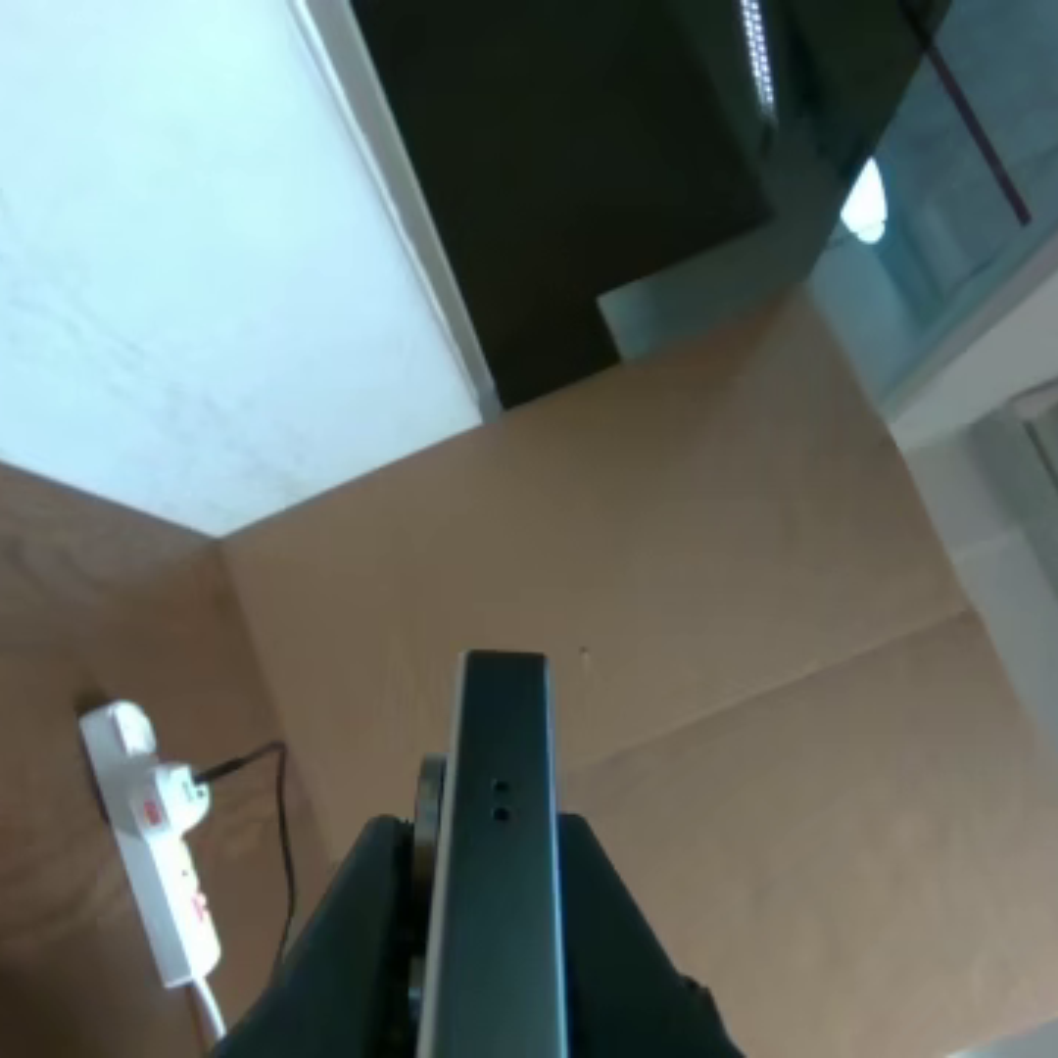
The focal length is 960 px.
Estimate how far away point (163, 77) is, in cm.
43.9
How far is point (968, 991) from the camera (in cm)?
97.3
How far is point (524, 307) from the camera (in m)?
1.080
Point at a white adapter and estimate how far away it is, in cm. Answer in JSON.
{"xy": [157, 803], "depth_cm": 67.2}
